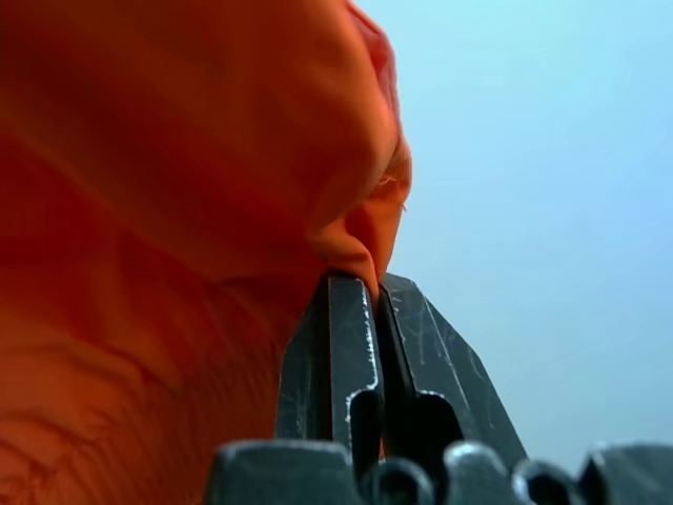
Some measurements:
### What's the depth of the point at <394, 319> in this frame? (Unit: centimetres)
About 7.2 cm.

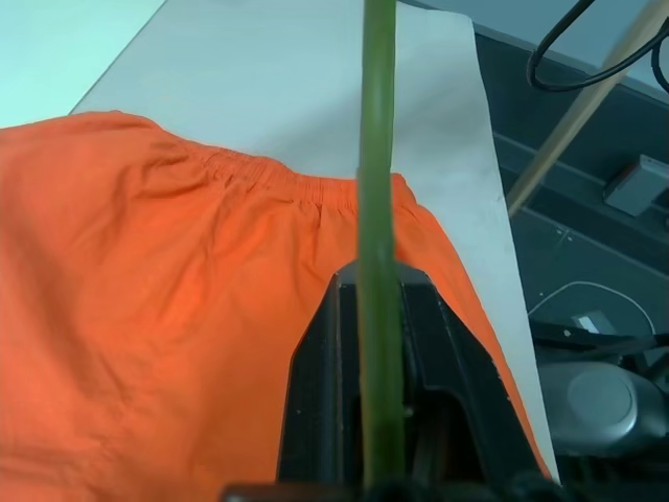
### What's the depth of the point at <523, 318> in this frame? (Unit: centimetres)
About 30.1 cm.

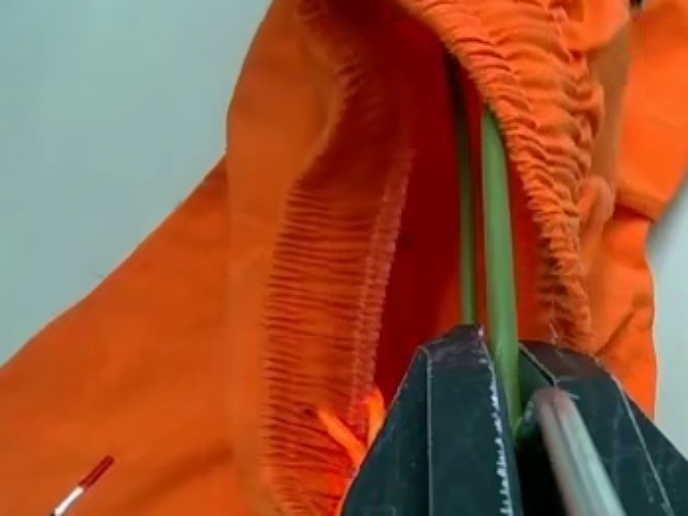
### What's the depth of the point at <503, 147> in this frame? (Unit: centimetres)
About 10.4 cm.

